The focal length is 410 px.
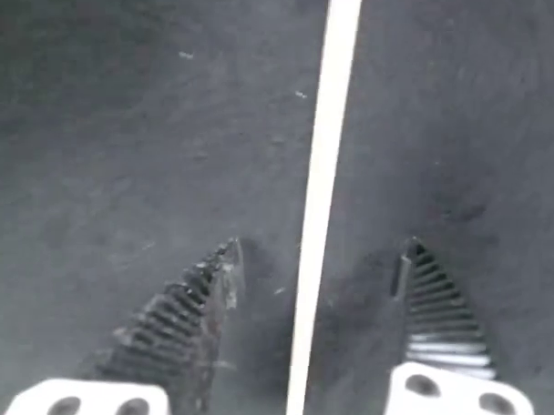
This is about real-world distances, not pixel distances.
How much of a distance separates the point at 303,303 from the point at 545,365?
98 millimetres

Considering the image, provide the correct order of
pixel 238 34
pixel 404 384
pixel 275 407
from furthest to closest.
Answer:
pixel 275 407 → pixel 238 34 → pixel 404 384

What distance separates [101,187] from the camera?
0.387 ft

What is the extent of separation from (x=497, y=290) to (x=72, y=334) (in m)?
0.142

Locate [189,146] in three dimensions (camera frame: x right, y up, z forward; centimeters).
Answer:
(-2.4, 1.7, 11.6)

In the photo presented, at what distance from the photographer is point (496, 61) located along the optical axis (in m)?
0.114

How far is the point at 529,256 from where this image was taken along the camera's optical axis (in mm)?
139

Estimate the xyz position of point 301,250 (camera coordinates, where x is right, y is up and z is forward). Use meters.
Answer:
(0.008, -0.014, 0.131)

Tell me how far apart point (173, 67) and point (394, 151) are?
0.066m

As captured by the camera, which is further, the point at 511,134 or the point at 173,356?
the point at 511,134

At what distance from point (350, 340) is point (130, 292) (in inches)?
2.98

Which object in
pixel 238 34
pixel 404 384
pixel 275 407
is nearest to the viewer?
pixel 404 384

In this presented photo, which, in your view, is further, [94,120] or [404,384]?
[94,120]

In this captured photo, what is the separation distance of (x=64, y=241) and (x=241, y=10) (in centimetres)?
8.3

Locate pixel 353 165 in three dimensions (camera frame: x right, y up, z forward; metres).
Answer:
(0.023, 0.013, 0.122)

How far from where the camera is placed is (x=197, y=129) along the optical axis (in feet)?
0.375

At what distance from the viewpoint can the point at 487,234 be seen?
0.135 meters

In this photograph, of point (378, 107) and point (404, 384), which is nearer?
point (404, 384)

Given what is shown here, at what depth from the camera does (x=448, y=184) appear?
12.7cm

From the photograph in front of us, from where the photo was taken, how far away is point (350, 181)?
4.89 inches

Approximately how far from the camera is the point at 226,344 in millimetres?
142

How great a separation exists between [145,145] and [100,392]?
0.065m

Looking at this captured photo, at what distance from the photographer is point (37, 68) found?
0.346ft
